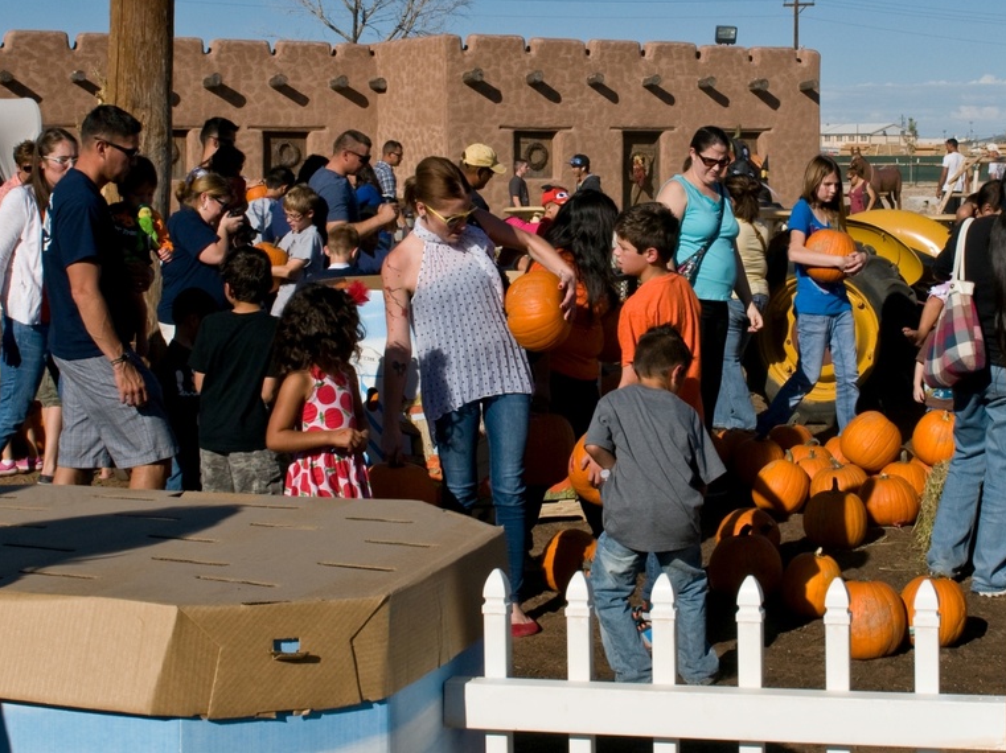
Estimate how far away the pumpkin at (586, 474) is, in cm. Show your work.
Edge pixels: (582, 435), (585, 501)
Physical span ≈ 28.4 cm
Span in the image = √((585 − 582)² + (501 − 435)²) = 66 px
Focal length ≈ 1480 px
Distance from the camera = focal length × physical span ÷ span in the image = 1480 × 28.4 ÷ 66 = 636.8 cm
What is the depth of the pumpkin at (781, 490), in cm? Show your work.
Edge pixels: (751, 487), (809, 487)
Physical span ≈ 29.5 cm
Span in the image = 809 − 751 = 58 px
Distance from the camera = focal length × physical span ÷ span in the image = 1480 × 29.5 ÷ 58 = 752.8 cm
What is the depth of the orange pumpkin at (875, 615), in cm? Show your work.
Edge pixels: (875, 580), (875, 658)
Physical span ≈ 28.5 cm
Span in the image = 658 − 580 = 78 px
Distance from the camera = focal length × physical span ÷ span in the image = 1480 × 28.5 ÷ 78 = 540.8 cm
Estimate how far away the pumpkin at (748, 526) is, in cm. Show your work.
Edge pixels: (715, 534), (781, 536)
Physical span ≈ 29.0 cm
Span in the image = √((781 − 715)² + (536 − 534)²) = 66 px
Distance from the camera = focal length × physical span ÷ span in the image = 1480 × 29.0 ÷ 66 = 650.3 cm
